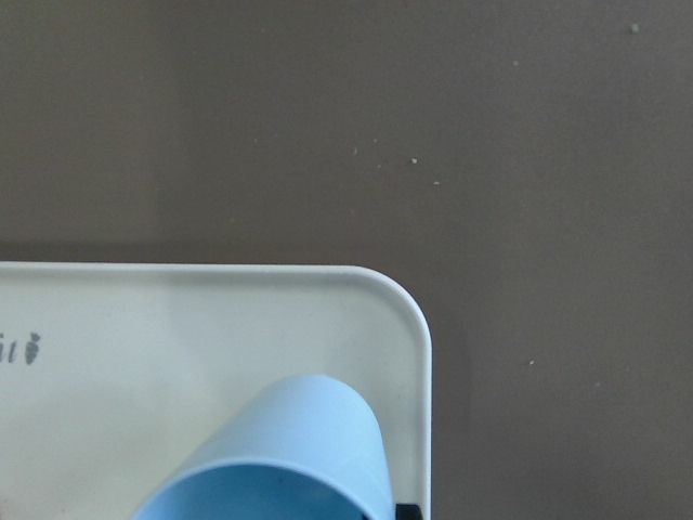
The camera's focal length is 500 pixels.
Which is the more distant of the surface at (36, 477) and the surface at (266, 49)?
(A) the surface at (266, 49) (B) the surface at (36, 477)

(B)

